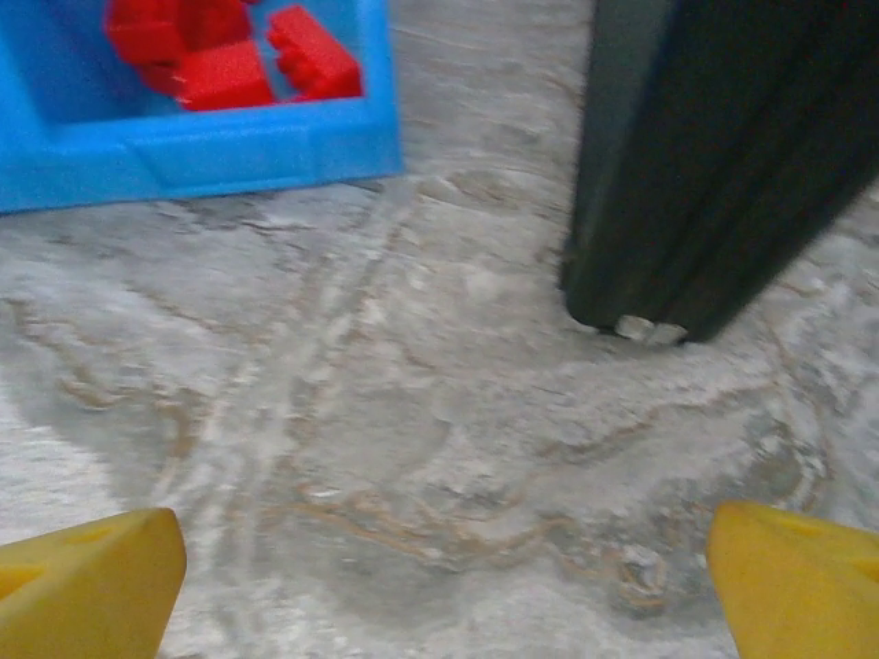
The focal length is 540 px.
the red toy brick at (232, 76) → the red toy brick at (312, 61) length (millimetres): 39
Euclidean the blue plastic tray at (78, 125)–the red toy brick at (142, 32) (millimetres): 72
